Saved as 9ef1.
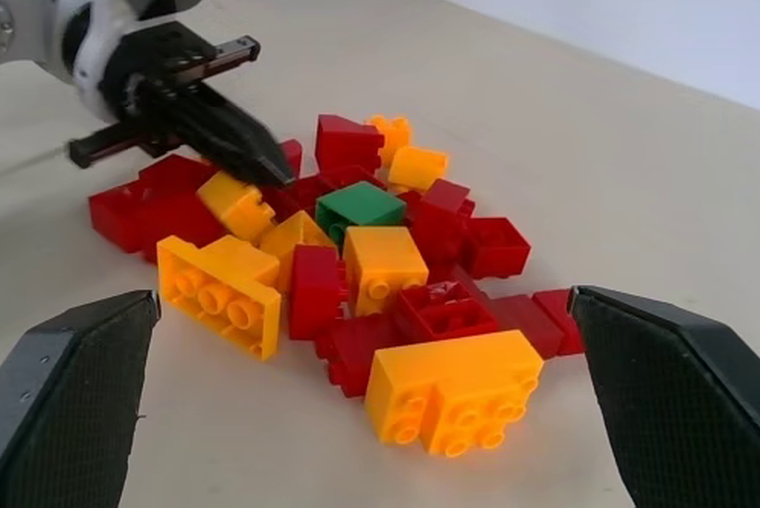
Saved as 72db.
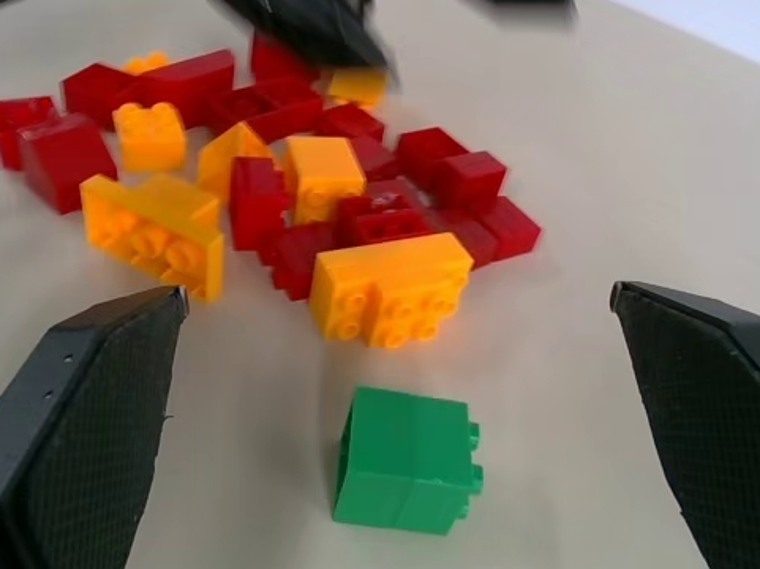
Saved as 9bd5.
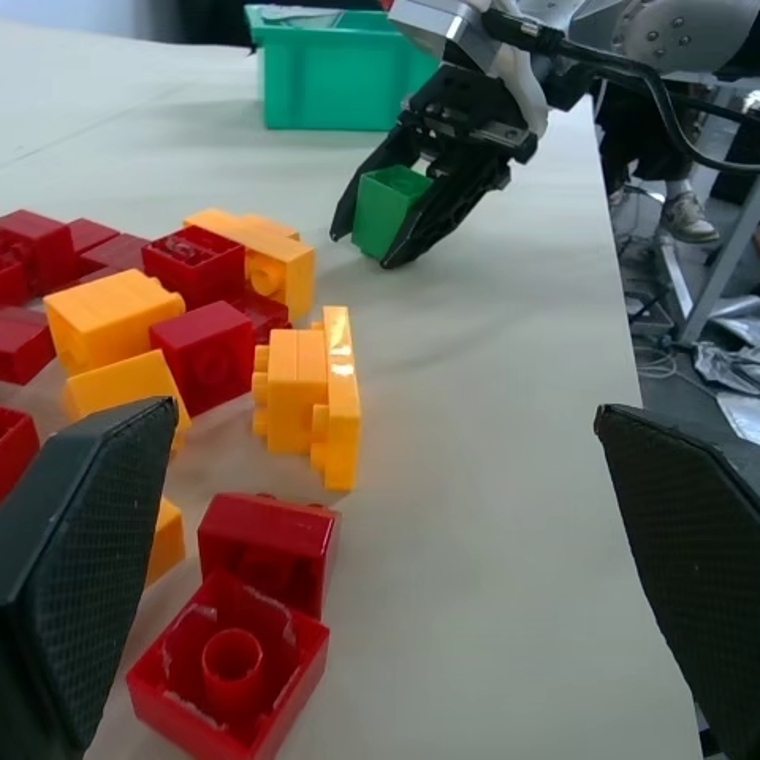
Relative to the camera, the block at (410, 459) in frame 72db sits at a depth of 0.180 m.
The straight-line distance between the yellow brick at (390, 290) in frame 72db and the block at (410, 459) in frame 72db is 0.070 m.
